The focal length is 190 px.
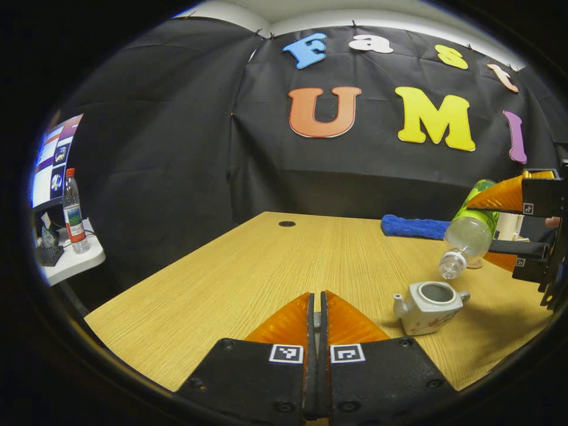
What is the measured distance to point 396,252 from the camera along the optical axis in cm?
35.7

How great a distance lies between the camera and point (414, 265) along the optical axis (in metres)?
0.288

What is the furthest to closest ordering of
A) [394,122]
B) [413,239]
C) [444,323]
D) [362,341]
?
[394,122], [413,239], [444,323], [362,341]

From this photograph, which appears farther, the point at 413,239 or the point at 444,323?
the point at 413,239

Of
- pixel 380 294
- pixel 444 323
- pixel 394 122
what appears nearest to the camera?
pixel 444 323

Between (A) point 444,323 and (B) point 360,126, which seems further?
(B) point 360,126

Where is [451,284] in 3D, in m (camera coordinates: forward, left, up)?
(0.198, -0.270, -0.137)

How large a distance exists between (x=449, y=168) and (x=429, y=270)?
505mm

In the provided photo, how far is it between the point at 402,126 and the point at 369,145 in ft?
0.547

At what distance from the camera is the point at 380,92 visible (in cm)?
54.2

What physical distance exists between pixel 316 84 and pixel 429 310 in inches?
36.11

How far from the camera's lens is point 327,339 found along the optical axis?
7.6 centimetres

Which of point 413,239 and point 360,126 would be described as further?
point 360,126

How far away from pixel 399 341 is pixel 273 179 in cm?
75.7

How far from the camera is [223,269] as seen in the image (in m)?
0.305

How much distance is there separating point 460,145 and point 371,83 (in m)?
0.466

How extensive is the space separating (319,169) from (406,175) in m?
0.323

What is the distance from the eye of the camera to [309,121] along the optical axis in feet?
2.226

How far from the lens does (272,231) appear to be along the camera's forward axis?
0.526m

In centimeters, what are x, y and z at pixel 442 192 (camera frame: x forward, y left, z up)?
(50.8, -56.9, 9.2)

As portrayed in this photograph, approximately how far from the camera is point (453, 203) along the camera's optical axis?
49.7 centimetres

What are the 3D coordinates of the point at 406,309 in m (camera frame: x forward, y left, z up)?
(0.136, -0.117, -0.111)

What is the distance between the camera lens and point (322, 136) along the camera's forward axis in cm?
66.3
